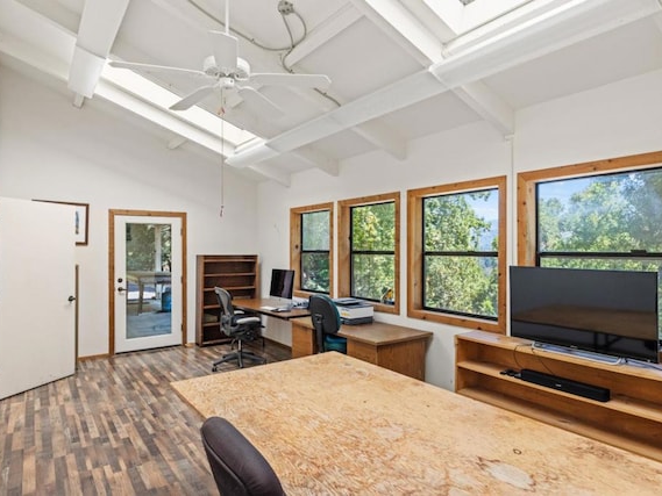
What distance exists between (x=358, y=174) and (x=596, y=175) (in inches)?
99.6

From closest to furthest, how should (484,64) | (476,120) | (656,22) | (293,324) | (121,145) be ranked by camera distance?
1. (656,22)
2. (484,64)
3. (476,120)
4. (293,324)
5. (121,145)

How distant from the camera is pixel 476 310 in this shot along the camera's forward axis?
147 inches

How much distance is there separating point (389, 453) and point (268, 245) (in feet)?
17.9

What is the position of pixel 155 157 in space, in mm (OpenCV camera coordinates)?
(-2563, -1325, 6014)

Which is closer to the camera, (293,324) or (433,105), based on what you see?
(433,105)

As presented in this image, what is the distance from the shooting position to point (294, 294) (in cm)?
599

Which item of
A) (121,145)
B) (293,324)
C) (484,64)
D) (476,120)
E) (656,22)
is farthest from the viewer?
(121,145)

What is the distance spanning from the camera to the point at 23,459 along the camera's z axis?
2906 millimetres

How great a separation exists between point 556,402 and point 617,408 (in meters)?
0.60

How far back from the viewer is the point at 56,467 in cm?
279

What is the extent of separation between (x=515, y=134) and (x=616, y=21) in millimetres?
1317

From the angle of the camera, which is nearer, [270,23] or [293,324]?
[270,23]

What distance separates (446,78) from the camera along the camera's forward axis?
2720mm

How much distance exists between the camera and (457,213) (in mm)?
3961

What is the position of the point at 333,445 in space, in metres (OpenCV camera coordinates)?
(0.01, 0.70, 1.44)

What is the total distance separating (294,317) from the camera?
4.71 meters

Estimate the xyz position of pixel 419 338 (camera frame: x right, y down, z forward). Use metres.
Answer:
(0.84, 0.86, 3.88)

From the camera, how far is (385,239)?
15.4 ft

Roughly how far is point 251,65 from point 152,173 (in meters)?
3.26

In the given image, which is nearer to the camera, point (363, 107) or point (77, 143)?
point (363, 107)

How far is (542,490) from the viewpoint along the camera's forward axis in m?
1.16

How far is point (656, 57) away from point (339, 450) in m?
2.89
